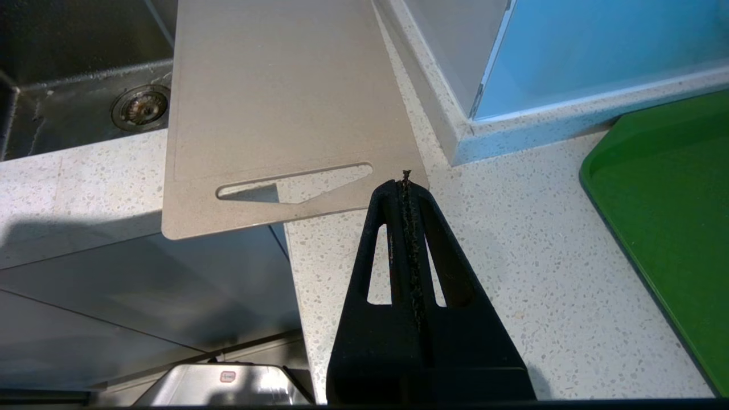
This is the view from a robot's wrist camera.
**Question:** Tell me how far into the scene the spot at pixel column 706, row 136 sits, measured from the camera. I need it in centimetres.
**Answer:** 38.2 centimetres

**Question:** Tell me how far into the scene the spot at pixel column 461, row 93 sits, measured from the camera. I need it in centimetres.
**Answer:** 32.3 centimetres

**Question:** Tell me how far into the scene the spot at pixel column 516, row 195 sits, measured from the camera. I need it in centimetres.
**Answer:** 35.2 centimetres

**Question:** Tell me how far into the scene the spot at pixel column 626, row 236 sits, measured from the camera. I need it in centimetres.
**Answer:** 32.6 centimetres

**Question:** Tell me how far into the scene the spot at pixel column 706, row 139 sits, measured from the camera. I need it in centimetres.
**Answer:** 38.4 centimetres

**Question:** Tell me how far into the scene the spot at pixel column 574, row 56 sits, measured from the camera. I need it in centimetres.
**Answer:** 29.0 centimetres

